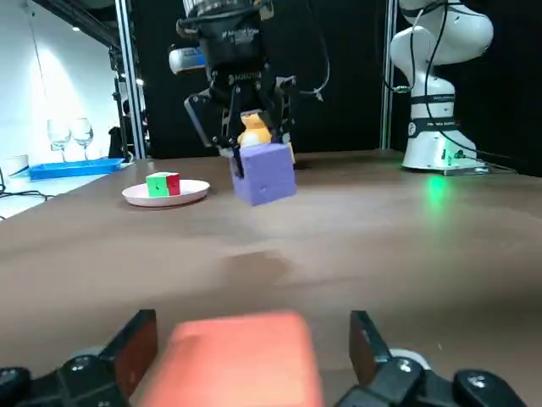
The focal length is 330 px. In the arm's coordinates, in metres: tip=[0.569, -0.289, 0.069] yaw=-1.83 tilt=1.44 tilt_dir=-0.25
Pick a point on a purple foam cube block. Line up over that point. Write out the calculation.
Purple foam cube block: pixel (264, 174)
Where the gripper would land: (256, 330)
Gap right in the image ≈ 0.000 m
Gap up in the image ≈ 0.201 m
Image right, in the arm's axes = (cos(yaw), sin(yaw)) = (cos(-1.83), sin(-1.83)) = (-0.256, -0.967)
Image up, in the arm's axes = (-sin(yaw), cos(yaw)) = (0.967, -0.256)
Move = gap right × image right + gap up × image up = 0.000 × (-0.256, -0.967) + 0.201 × (0.967, -0.256) = (0.194, -0.051) m
New position = tip + move = (0.569, -0.289) + (0.194, -0.051) = (0.763, -0.340) m
Distance to move = √(0.194² + (-0.051)²) = 0.201 m
Lined up before the move (within 0.02 m)? 0.201 ≥ 0.02, so no
